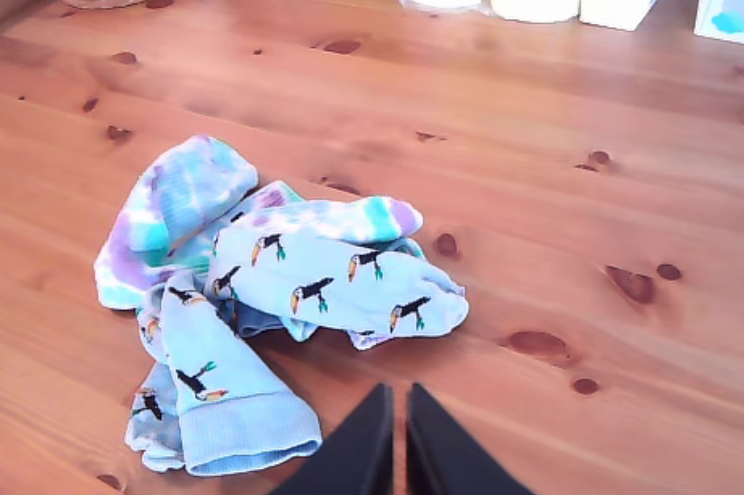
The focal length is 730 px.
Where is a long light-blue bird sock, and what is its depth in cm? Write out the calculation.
Position in the image: (331, 282)
Edge pixels: (214, 261), (466, 309)
Apparent size = √((466 − 214)² + (309 − 261)²) = 257 px
True size ≈ 16.1 cm
Depth = focal length × true size ÷ apparent size = 730 × 16.1 ÷ 257 = 45.7 cm
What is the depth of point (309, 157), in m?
0.62
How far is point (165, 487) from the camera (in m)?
0.41
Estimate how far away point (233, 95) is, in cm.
71.3
